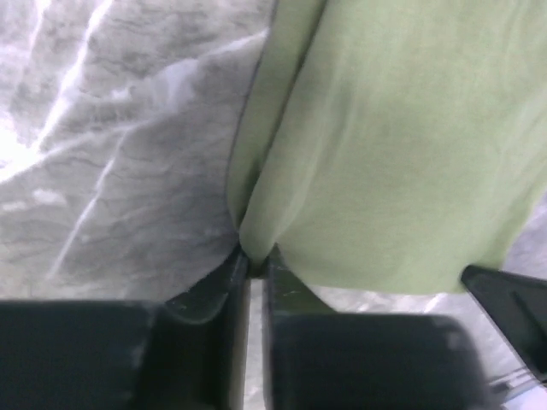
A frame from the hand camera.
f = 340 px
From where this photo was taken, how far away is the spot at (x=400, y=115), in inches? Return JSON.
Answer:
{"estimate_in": 6.2}
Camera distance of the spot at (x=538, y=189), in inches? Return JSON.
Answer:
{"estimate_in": 9.7}
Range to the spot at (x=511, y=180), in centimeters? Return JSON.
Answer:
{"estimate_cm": 22.6}
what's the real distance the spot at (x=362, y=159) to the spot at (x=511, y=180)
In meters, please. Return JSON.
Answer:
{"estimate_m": 0.137}
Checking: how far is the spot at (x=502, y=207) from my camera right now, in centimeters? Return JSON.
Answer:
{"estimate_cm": 23.8}
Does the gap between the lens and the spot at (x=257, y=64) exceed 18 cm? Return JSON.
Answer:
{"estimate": false}
